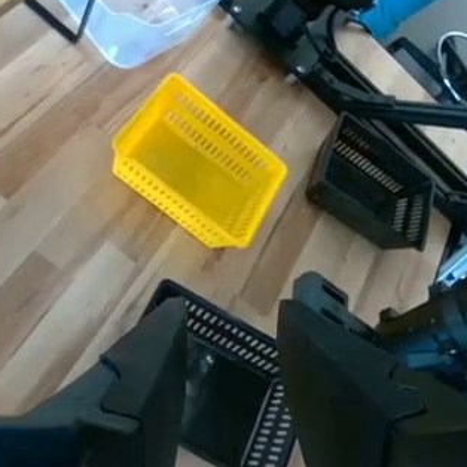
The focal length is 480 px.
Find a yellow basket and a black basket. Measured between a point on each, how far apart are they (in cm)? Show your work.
Yellow basket: pixel (191, 159), depth: about 51.6 cm
Black basket: pixel (369, 188), depth: about 62.3 cm
Offset in the image plane: about 23.1 cm
Depth offset = 62.3 - 51.6 = 10.7 cm
Distance = sqrt(offset in the image plane^2 + depth offset^2) = sqrt(23.1^2 + 10.7^2) = 25.5 cm
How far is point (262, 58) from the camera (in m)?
0.613
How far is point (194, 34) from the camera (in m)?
0.576
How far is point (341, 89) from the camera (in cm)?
61.8
